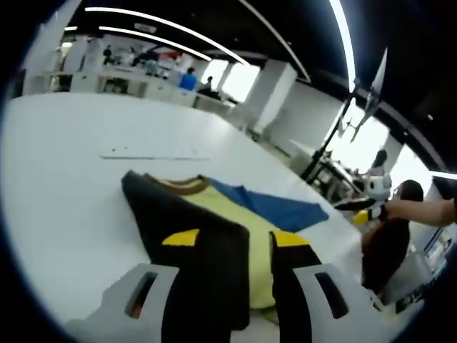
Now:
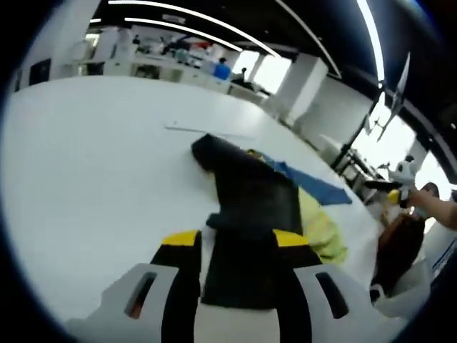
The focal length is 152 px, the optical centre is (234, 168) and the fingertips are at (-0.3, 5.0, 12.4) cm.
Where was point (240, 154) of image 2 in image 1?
[167, 198]
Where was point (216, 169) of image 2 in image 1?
[139, 217]
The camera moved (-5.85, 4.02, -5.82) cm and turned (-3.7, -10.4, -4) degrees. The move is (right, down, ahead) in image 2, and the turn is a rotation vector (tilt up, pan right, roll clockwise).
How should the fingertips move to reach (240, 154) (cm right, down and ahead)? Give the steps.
Same point in image 1: (167, 198)
Lens distortion: too large to triangulate
Estimated depth: about 22.4 cm
Right of the camera = (x - centre x) * depth / focal length = (240 - 234) * 22.4 / 152 = 0.9 cm
Down from the camera = (y - centre y) * depth / focal length = (154 - 168) * 22.4 / 152 = -2.1 cm
Offset = (right, down, depth) - fingertips = (0.9, -2.1, 22.4) - (-0.3, 5.0, 12.4) = (1.2, -7.1, 10.0) cm
If I closed now, would that point be between the fingertips? no
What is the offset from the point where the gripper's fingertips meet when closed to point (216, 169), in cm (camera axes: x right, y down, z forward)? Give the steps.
Same point in image 1: (139, 217)
Lens distortion: too large to triangulate
Estimated depth: about 23.3 cm
Right of the camera = (x - centre x) * depth / focal length = (216 - 234) * 23.3 / 152 = -2.8 cm
Down from the camera = (y - centre y) * depth / focal length = (169 - 168) * 23.3 / 152 = 0.2 cm
Offset = (right, down, depth) - fingertips = (-2.8, 0.2, 23.3) - (-0.3, 5.0, 12.4) = (-2.5, -4.8, 10.9) cm
If I closed now, would that point be between the fingertips? no
